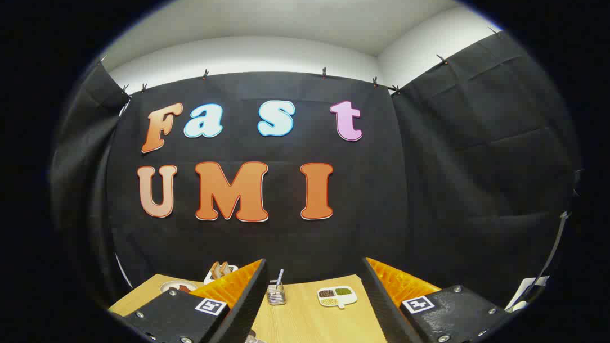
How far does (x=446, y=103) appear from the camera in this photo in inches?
27.74

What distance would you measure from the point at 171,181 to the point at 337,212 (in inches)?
34.10

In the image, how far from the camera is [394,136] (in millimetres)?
1042

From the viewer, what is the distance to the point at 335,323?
391 millimetres

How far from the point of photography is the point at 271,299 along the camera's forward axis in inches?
21.12

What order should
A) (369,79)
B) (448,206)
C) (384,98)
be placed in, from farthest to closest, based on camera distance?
1. (369,79)
2. (384,98)
3. (448,206)

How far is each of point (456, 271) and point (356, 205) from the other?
0.669 metres

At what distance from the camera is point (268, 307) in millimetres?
504

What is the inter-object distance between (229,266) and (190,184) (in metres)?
0.472

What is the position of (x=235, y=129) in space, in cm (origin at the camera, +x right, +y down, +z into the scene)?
(-35.7, -25.5, 88.2)

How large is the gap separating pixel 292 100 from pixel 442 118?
32.77 inches

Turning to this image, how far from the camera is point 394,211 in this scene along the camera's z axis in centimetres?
90.6

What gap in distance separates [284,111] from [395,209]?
86.0 cm

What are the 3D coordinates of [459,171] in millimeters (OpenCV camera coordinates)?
(723, -21, 646)

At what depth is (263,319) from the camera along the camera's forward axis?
1.388 feet

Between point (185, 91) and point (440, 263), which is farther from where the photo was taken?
point (185, 91)

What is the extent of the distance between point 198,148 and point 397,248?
1.233m

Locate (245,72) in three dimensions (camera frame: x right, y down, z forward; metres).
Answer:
(-0.393, -0.746, 1.000)

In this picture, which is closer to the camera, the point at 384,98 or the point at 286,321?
the point at 286,321

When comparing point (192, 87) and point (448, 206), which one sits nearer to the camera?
point (448, 206)

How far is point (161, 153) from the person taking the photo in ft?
2.615

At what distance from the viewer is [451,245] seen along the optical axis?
601 mm

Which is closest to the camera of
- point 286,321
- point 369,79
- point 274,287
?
point 286,321
